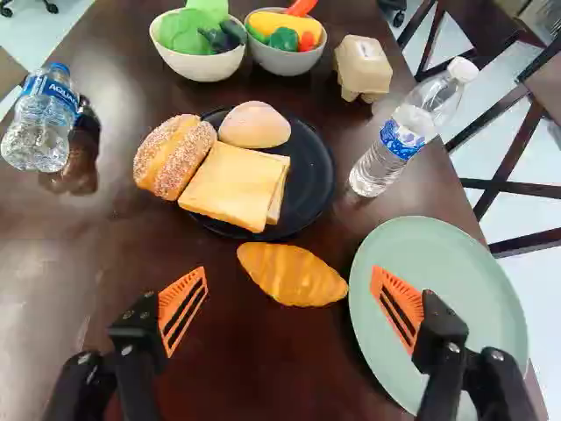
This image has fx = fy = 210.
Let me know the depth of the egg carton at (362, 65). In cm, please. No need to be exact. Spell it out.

Thirty-nine centimetres

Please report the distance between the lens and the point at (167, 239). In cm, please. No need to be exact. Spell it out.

Twenty-seven centimetres

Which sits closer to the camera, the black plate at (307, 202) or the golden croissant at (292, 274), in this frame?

The golden croissant

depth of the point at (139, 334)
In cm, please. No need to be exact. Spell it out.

Ten centimetres

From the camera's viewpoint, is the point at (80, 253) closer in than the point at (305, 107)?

Yes

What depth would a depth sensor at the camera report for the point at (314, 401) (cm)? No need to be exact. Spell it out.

Twenty-two centimetres

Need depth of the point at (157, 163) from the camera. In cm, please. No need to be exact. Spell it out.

Twenty-four centimetres

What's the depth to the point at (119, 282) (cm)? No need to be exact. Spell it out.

Twenty-four centimetres

